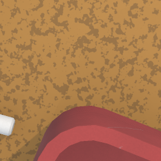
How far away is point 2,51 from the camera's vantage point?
6.32 inches

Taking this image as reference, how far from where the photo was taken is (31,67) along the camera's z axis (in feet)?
0.533

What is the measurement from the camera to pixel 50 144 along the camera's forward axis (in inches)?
5.45

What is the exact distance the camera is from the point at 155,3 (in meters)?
0.158

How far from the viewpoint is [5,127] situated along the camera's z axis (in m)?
0.159

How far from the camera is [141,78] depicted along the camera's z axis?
16.4cm

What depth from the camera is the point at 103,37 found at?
0.160 meters
